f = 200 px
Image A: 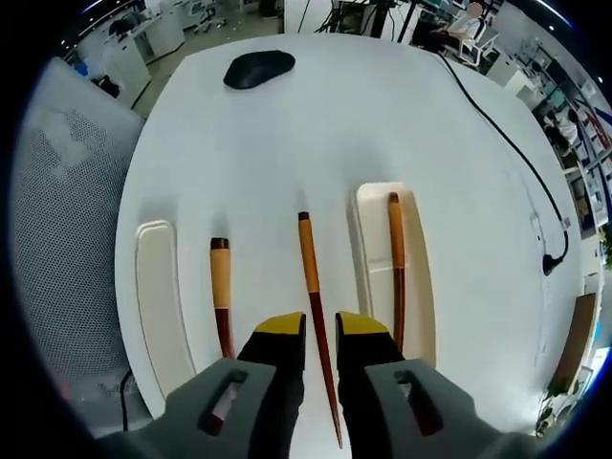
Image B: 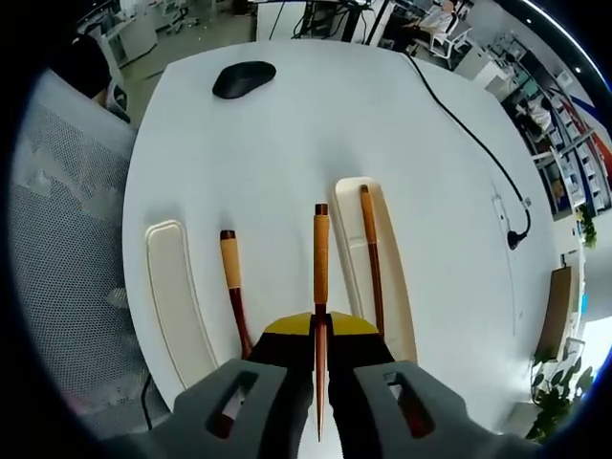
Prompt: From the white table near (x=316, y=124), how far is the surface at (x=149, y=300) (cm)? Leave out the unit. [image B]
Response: 29.5

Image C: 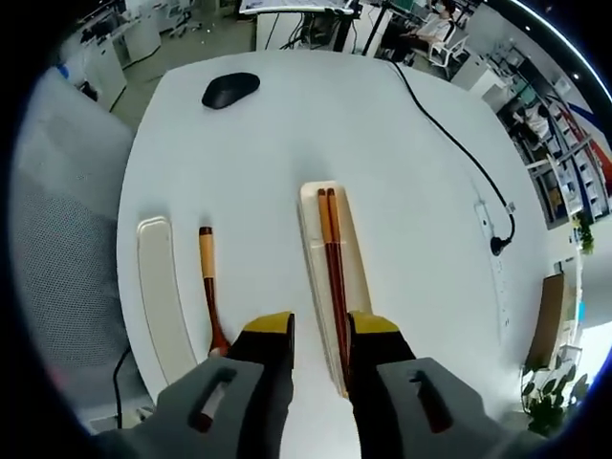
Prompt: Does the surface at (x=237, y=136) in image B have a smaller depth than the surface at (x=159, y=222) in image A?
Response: Nope.

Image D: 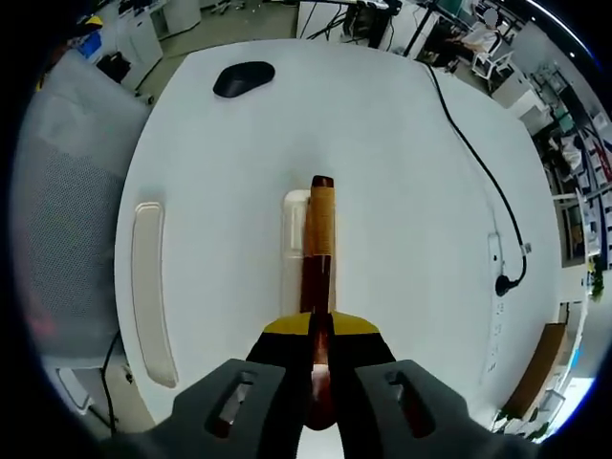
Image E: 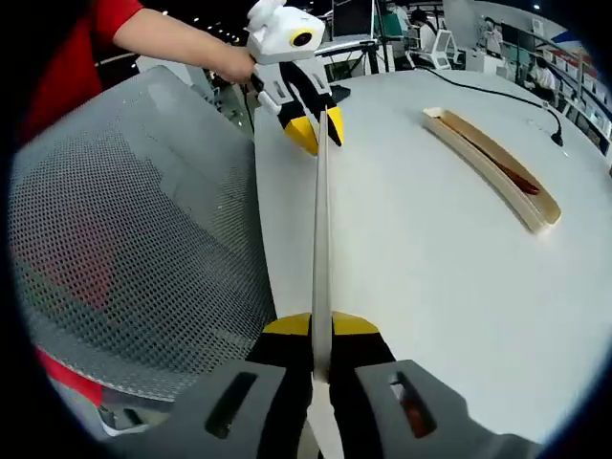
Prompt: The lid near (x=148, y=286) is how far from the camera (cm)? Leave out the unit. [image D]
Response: 17.5

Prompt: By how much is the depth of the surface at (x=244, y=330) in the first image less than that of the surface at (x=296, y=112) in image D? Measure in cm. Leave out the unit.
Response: 11.7

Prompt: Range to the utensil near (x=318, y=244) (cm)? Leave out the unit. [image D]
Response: 12.6

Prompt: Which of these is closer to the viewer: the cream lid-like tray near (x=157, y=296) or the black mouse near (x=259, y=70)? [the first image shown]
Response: cream lid-like tray

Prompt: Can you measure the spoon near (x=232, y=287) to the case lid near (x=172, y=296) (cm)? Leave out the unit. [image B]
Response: 7.2

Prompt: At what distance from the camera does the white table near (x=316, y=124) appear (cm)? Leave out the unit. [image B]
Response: 24.2

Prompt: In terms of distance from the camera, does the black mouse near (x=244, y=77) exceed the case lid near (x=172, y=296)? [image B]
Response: Yep.

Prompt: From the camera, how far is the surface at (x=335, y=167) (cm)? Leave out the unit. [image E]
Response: 24.2

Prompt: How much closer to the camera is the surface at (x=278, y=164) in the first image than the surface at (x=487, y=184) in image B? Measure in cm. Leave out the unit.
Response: 10.2

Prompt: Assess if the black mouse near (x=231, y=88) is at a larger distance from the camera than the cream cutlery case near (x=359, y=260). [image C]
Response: Yep.

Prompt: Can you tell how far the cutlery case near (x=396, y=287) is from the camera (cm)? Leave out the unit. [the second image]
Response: 18.7

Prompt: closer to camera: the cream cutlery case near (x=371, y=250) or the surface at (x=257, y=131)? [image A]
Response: cream cutlery case near (x=371, y=250)

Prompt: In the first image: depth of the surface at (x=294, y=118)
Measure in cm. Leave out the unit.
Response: 19.7

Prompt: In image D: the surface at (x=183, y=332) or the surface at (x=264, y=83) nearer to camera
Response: surface at (x=183, y=332)

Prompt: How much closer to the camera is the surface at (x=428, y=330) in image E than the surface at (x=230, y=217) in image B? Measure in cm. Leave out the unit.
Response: 8.3

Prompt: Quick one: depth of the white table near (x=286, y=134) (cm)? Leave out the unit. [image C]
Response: 26.1

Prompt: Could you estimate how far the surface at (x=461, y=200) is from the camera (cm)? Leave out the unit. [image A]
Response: 18.0

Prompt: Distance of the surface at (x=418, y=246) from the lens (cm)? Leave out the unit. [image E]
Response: 15.3

